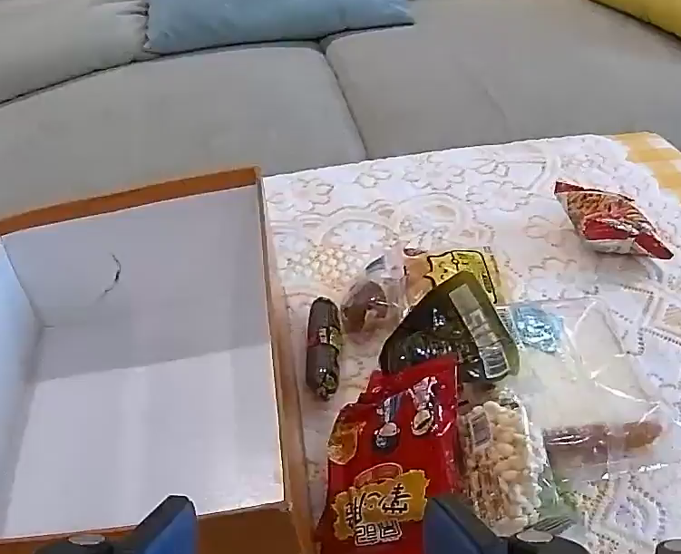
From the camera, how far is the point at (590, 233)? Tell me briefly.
The depth of the point at (590, 233) is 0.522 m.
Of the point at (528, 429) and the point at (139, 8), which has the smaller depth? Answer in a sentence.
When the point at (528, 429) and the point at (139, 8) are compared by distance to the camera, the closer is the point at (528, 429).
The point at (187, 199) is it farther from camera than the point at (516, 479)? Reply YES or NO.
YES.
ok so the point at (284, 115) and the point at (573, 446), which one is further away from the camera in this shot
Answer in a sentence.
Depth comparison of the point at (284, 115) and the point at (573, 446): the farther is the point at (284, 115).
